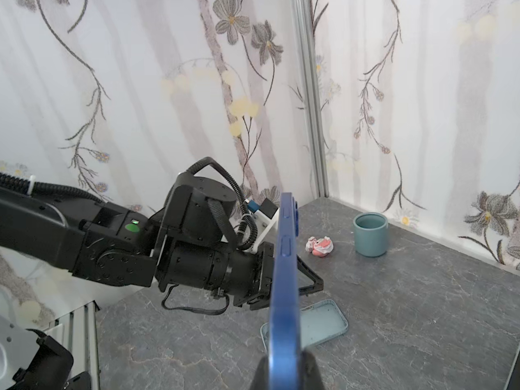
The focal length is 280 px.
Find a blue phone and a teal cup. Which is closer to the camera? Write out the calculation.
Blue phone: pixel (285, 381), depth ~ 6.8 cm
Teal cup: pixel (370, 223), depth ~ 66.1 cm
Compare the depths: 6.8 < 66.1
Closer to the camera: blue phone
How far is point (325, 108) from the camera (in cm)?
85.2
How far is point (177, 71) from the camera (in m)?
0.647
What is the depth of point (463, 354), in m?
0.420
